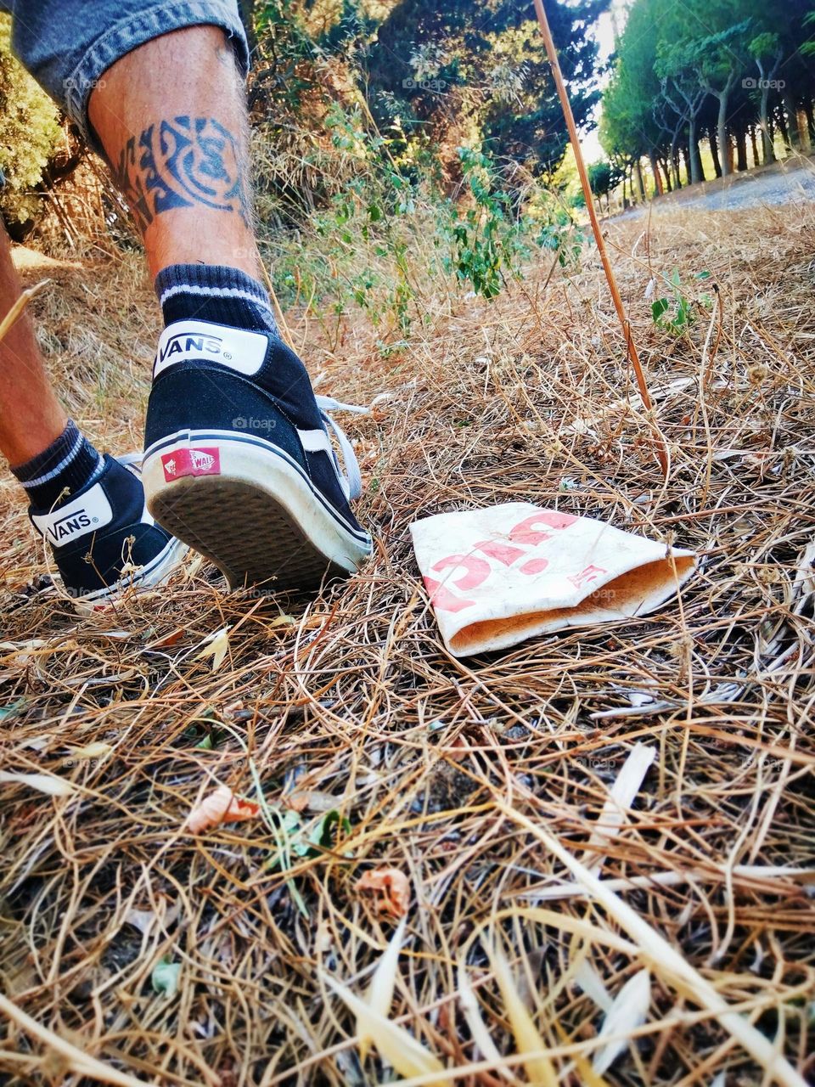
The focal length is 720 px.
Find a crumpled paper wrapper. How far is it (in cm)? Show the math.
Position in the image: (536, 574)
Opposite edges: (422, 574), (691, 571)
Span in the image = √((691 - 422)² + (574 - 571)²) = 269 px
True span ≈ 16.1 cm
Depth = focal length · true span / span in the image = 720 · 16.1 / 269 = 43.1 cm
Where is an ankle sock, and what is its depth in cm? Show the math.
Position in the image: (214, 297)
Opposite edges: (155, 283), (272, 311)
Span in the image = √((272 - 155)² + (311 - 283)²) = 120 px
True span ≈ 7.4 cm
Depth = focal length · true span / span in the image = 720 · 7.4 / 120 = 44.4 cm
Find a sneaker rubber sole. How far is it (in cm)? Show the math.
Position in the image: (248, 511)
Opposite edges: (146, 453), (354, 570)
Span in the image = √((354 - 146)² + (570 - 453)²) = 239 px
True span ≈ 14.4 cm
Depth = focal length · true span / span in the image = 720 · 14.4 / 239 = 43.4 cm
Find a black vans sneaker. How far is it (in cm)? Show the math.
Position in the image: (248, 459)
Opposite edges: (177, 322), (315, 585)
Span in the image = √((315 - 177)² + (585 - 322)²) = 297 px
True span ≈ 17.9 cm
Depth = focal length · true span / span in the image = 720 · 17.9 / 297 = 43.4 cm
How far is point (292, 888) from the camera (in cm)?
29.6
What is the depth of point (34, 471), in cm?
58.0
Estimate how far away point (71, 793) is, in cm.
35.0
